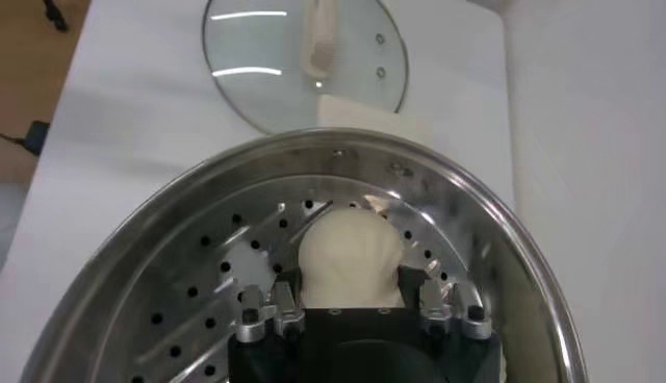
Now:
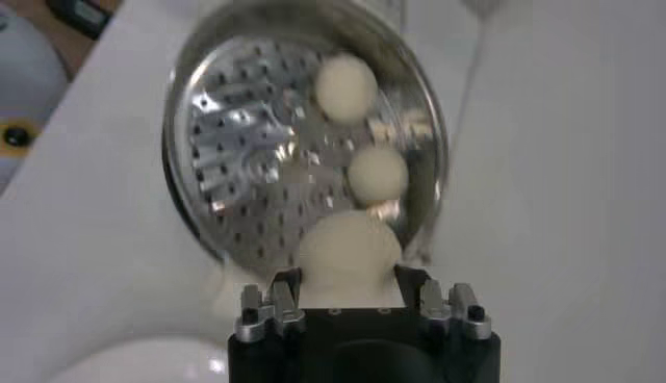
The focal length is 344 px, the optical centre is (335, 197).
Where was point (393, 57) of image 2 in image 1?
[427, 179]
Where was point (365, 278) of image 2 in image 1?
moved
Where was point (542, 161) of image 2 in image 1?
out of view
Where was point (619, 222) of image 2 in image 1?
out of view
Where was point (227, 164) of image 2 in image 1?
out of view
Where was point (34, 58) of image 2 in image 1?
[14, 218]
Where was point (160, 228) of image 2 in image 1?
out of view
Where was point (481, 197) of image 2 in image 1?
[590, 273]
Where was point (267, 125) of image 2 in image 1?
hidden
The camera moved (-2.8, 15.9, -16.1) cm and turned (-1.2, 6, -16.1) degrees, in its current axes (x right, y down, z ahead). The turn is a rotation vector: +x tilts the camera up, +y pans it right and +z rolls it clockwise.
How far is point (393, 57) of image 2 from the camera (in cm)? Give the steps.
Same point in image 1: (427, 179)
Lens distortion: small
Without the rotation = (427, 179) rotated by (1.2, -6, 16.1) degrees = (392, 193)
Disparity in y = 193 - 57 = 136 px
Pixels from centre = 193 - 197 = -4 px
Depth = (focal length * move down - pixels from centre * move ahead) / disparity = (344 * 15.9 - (-4) * (-16.1)) / 136 = (5469.6 - 64.4) / 136 = 5405.2 / 136 = 39.7 cm
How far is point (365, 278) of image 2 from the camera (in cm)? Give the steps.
Same point in image 1: it moved, so can't triangulate
Depth ~ 22.5 cm
